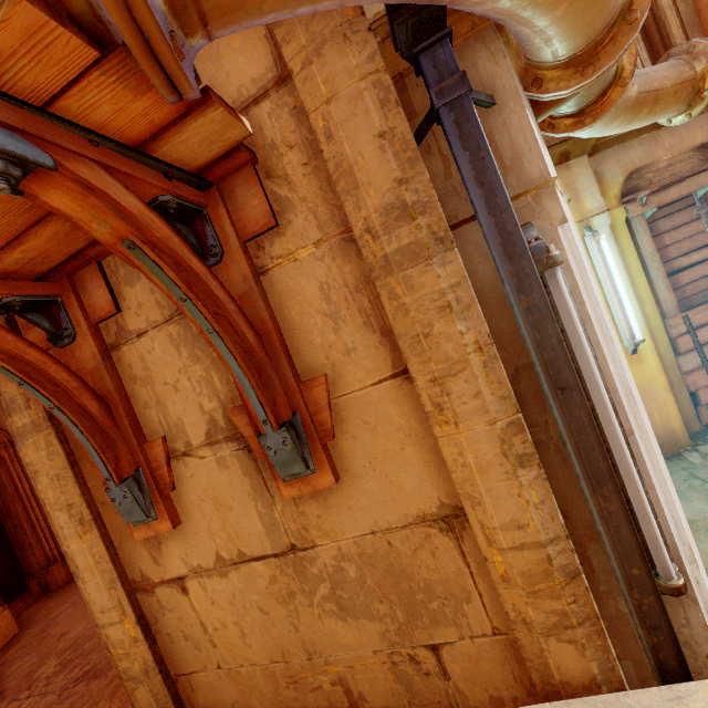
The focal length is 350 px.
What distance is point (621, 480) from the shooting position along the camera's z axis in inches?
61.2

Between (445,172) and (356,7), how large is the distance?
0.71m

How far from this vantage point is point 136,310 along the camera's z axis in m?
1.92

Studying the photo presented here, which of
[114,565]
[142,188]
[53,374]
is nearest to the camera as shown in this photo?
[142,188]

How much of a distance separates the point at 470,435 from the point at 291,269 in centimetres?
108

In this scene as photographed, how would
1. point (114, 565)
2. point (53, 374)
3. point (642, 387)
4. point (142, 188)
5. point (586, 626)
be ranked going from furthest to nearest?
point (642, 387) → point (114, 565) → point (53, 374) → point (586, 626) → point (142, 188)

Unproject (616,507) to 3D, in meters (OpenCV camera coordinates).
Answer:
(1.05, 0.61, 1.41)

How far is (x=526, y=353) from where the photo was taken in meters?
1.69

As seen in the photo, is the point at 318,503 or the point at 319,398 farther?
the point at 318,503

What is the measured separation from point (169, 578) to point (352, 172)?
2.45m

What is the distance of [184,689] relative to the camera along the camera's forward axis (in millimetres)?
2223

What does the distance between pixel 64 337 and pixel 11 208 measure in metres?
0.86

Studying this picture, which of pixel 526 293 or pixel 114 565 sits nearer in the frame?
pixel 526 293

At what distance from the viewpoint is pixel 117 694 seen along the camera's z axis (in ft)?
13.7

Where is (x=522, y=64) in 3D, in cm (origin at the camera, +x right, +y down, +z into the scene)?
(95, -162, 199)

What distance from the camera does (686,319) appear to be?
4613mm

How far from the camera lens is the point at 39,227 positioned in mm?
1460

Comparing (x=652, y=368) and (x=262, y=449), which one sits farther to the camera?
(x=652, y=368)

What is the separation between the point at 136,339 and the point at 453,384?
5.53 feet

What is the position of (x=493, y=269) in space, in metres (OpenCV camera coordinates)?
(0.66, -0.40, 1.68)

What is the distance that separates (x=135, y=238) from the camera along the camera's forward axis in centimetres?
125

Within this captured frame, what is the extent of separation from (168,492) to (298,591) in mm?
896

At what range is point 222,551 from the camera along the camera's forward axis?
1.99 meters
